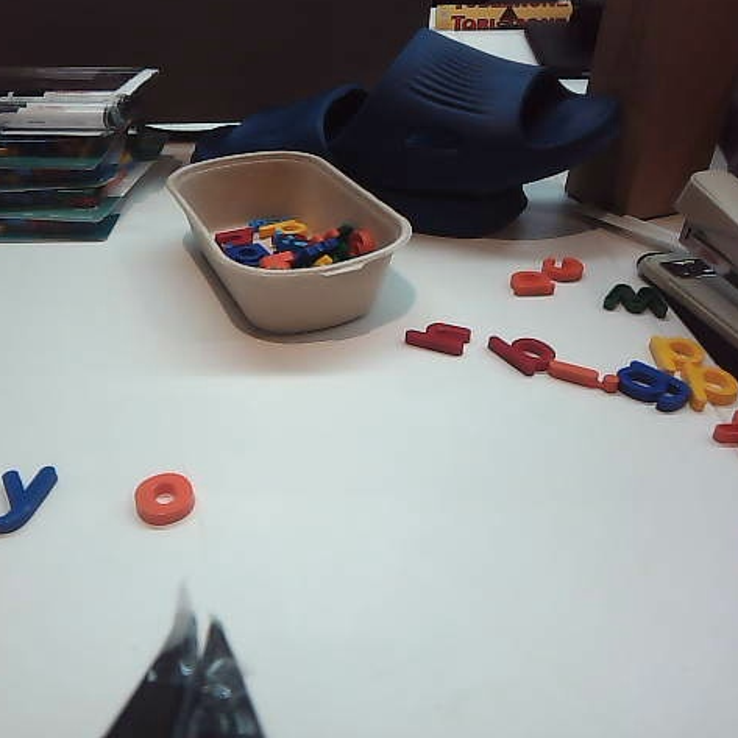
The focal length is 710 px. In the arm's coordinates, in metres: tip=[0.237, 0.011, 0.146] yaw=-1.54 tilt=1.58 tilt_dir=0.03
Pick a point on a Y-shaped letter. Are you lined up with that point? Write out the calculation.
Y-shaped letter: pixel (22, 498)
Where the gripper would land, going straight down: below the picture
Error right in the picture ≈ -0.102 m
Error up in the picture ≈ 0.160 m
Picture right, in the arm's axes = (cos(yaw), sin(yaw)) = (cos(-1.54), sin(-1.54)) = (0.031, -1.000)
Picture up, in the arm's axes = (-sin(yaw), cos(yaw)) = (1.000, 0.031)
Move = error right × picture right + error up × picture up = -0.102 × (0.031, -1.000) + 0.160 × (1.000, 0.031) = (0.157, 0.107) m
New position = tip + move = (0.237, 0.011) + (0.157, 0.107) = (0.394, 0.118) m
Length of the move = √(0.157² + 0.107²) = 0.190 m
Lined up (within 0.02 m)? 0.190 ≥ 0.02, so no
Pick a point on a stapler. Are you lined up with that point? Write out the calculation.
Stapler: pixel (716, 222)
Where the gripper would land, going straight down: below the picture
Error right in the picture ≈ 0.240 m
Error up in the picture ≈ 0.306 m
Picture right, in the arm's axes = (cos(yaw), sin(yaw)) = (cos(-1.54), sin(-1.54)) = (0.031, -1.000)
Picture up, in the arm's axes = (-sin(yaw), cos(yaw)) = (1.000, 0.031)
Move = error right × picture right + error up × picture up = 0.240 × (0.031, -1.000) + 0.306 × (1.000, 0.031) = (0.313, -0.231) m
New position = tip + move = (0.237, 0.011) + (0.313, -0.231) = (0.550, -0.220) m
Length of the move = √(0.313² + (-0.231)²) = 0.389 m
Lined up (within 0.02 m)? 0.389 ≥ 0.02, so no
